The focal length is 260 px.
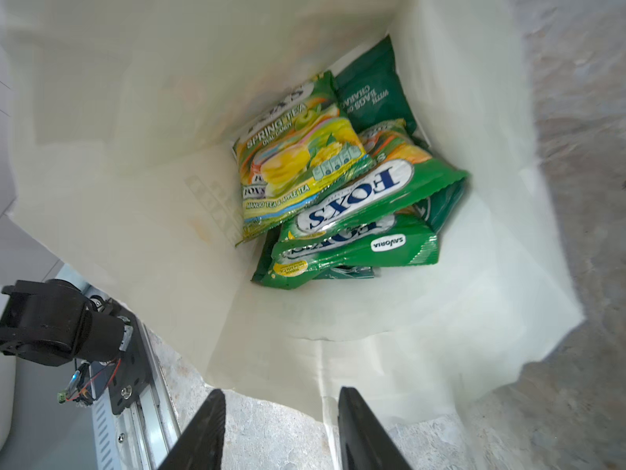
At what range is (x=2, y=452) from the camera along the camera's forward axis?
0.390 meters

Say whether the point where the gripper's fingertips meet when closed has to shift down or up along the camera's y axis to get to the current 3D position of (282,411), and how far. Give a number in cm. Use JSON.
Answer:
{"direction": "down", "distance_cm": 10.5}

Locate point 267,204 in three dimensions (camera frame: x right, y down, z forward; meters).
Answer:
(-0.046, -0.026, 0.251)

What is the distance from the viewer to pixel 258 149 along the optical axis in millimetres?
280

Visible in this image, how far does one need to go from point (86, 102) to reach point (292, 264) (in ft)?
0.523

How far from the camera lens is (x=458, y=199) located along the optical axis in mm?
196

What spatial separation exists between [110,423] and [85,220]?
1.185 feet

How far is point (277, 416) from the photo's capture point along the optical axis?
24.6cm

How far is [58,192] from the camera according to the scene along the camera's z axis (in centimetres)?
11.2

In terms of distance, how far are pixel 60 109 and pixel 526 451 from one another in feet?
1.022

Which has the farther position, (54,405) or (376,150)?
(54,405)

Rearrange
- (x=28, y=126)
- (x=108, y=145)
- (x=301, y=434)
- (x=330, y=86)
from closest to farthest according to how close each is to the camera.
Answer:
(x=28, y=126), (x=108, y=145), (x=301, y=434), (x=330, y=86)

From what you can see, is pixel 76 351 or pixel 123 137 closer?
pixel 123 137

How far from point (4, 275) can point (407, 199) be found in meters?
0.773

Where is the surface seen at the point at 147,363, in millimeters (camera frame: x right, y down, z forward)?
(-231, 168, 333)

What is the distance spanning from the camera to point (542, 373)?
0.195 m

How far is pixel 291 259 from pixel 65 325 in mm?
293

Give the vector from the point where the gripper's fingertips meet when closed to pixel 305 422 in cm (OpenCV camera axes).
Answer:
(0.5, 10.5, 14.4)

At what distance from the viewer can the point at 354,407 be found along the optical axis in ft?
0.257

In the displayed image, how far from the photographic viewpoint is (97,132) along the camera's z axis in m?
0.122

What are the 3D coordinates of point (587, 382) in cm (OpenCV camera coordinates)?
(17.4, 8.8, 18.5)

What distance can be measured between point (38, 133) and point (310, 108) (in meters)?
0.215

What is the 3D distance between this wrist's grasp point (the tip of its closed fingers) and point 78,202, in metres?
0.133

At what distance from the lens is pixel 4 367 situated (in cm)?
44.0

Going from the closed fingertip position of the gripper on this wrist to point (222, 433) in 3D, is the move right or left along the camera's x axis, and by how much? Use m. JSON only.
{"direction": "left", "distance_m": 0.019}

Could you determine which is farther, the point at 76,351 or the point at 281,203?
the point at 76,351

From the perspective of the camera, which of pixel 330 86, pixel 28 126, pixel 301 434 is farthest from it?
pixel 330 86
